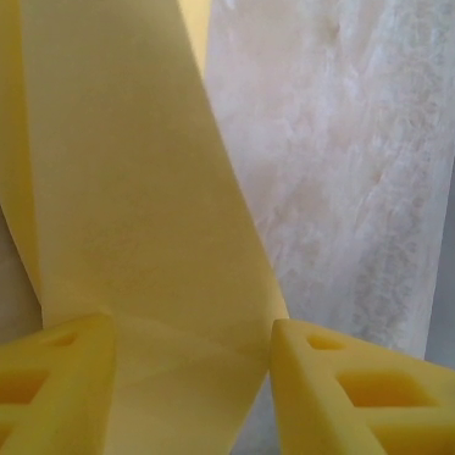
### Estimate the sideways and vertical offset of the paper located at (109, 155) from the gripper's line of sight.
left by 1.5 cm, then up by 3.7 cm

### if the hand moves 2 cm straight ahead, does it still fall short of the paper located at (109, 155)
Reply YES or NO.
NO

